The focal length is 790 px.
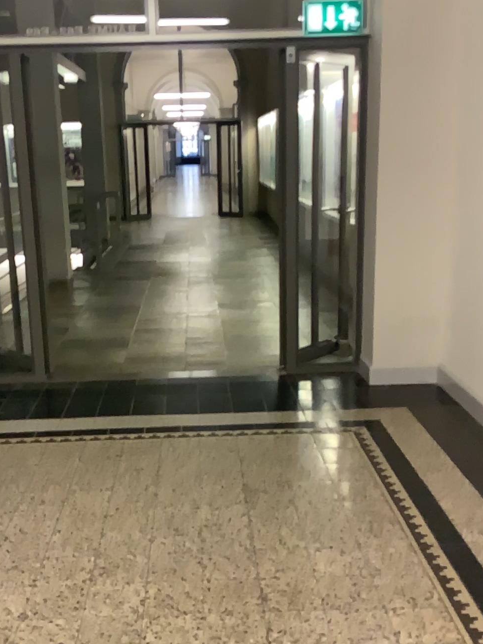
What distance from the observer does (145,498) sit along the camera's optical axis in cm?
346

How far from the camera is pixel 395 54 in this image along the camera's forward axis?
184 inches

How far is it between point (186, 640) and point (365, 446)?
72.3 inches

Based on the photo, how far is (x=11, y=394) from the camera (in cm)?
477

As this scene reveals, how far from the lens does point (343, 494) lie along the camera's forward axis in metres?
3.50

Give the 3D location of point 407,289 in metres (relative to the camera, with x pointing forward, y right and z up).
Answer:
(5.00, 1.04, 0.20)

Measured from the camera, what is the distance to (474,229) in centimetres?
442

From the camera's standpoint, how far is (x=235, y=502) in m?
3.43

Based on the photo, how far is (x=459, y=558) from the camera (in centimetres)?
294

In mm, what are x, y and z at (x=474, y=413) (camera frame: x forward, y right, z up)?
(4489, 1306, -511)

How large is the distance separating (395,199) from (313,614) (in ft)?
9.60

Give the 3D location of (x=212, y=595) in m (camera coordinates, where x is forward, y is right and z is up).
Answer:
(2.70, -0.10, -0.94)

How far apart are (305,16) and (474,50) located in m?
1.11

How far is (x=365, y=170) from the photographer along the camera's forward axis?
4881 mm

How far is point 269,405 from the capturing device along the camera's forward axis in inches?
181
